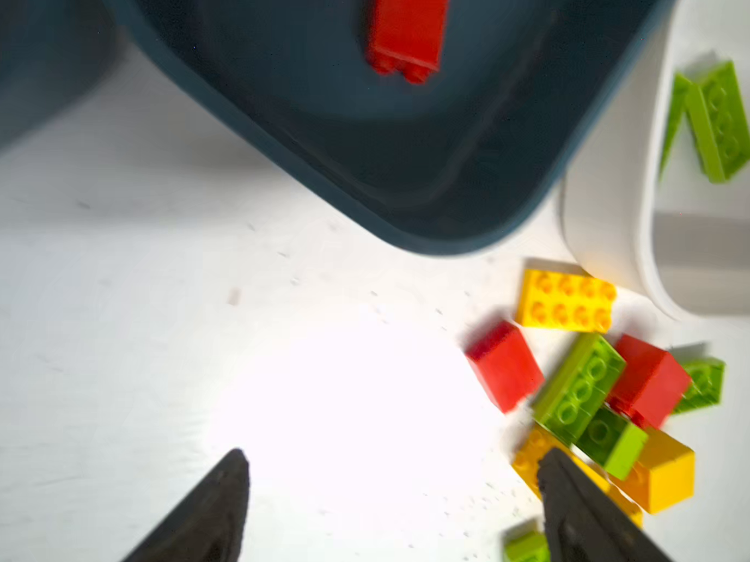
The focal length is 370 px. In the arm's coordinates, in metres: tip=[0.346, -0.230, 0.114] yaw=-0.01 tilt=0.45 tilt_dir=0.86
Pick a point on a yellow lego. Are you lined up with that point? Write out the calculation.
Yellow lego: pixel (566, 301)
Where the gripper would land: (330, 336)
Gap right in the picture ≈ 0.141 m
Gap up in the picture ≈ 0.008 m
Picture right, in the arm's axes = (cos(yaw), sin(yaw)) = (cos(-0.01), sin(-0.01)) = (1.000, -0.010)
Picture up, in the arm's axes = (-sin(yaw), cos(yaw)) = (0.010, 1.000)
Move = gap right × picture right + gap up × picture up = 0.141 × (1.000, -0.010) + 0.008 × (0.010, 1.000) = (0.141, 0.007) m
New position = tip + move = (0.346, -0.230) + (0.141, 0.007) = (0.487, -0.223) m
Length of the move = √(0.141² + 0.007²) = 0.141 m
Lined up (within 0.02 m)? 0.141 ≥ 0.02, so no
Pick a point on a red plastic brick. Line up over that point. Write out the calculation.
Red plastic brick: pixel (501, 358)
Where the gripper would land: (330, 336)
Gap right in the picture ≈ 0.093 m
Gap up in the picture ≈ -0.017 m
Picture right, in the arm's axes = (cos(yaw), sin(yaw)) = (cos(-0.01), sin(-0.01)) = (1.000, -0.010)
Picture up, in the arm's axes = (-sin(yaw), cos(yaw)) = (0.010, 1.000)
Move = gap right × picture right + gap up × picture up = 0.093 × (1.000, -0.010) + (-0.017) × (0.010, 1.000) = (0.093, -0.018) m
New position = tip + move = (0.346, -0.230) + (0.093, -0.018) = (0.439, -0.248) m
Length of the move = √(0.093² + (-0.018)²) = 0.095 m
Already lined up (within 0.02 m)? 0.095 ≥ 0.02, so no
